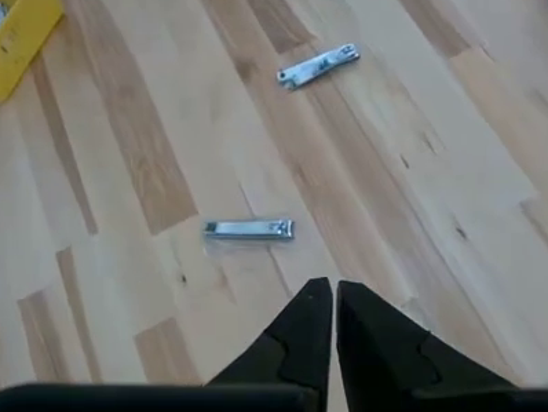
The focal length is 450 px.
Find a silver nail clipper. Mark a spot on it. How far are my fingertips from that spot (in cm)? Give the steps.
Where the fingertips would meet: pixel (334, 294), depth ≈ 10.9 cm
Silver nail clipper: pixel (307, 70), depth ≈ 41.6 cm
Ahead = object depth - fingertip depth = 41.6 - 10.9 = 30.7 cm
Right of the fingertips ≈ 0.5 cm
Down from the fingertips ≈ -15.6 cm
Straight-line distance = √(ahead² + right² + down²) = √(30.7² + 0.5² + (-15.6)²) = 34.4 cm
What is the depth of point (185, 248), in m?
0.39
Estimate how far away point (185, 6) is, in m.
0.47
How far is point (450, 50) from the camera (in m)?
0.41
